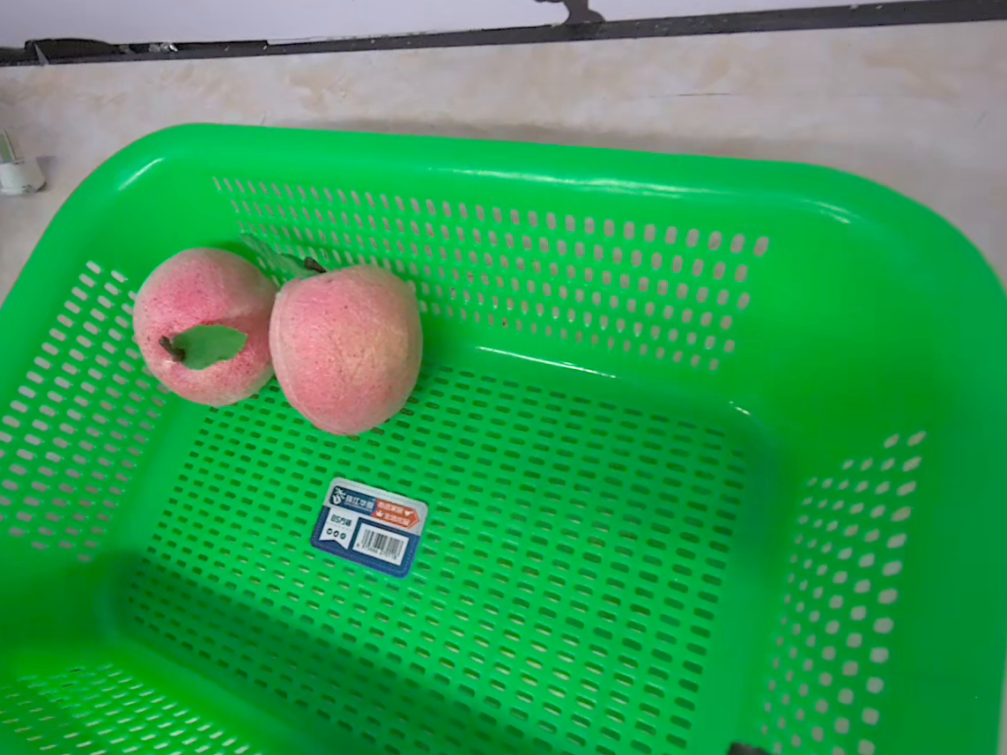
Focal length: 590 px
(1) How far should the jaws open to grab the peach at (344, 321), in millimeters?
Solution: Around 68 mm.
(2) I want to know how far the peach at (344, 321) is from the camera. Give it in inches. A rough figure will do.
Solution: Around 10 in.
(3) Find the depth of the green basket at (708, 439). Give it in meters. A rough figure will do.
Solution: Around 0.26 m.
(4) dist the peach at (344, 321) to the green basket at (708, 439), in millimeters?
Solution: Around 168 mm.
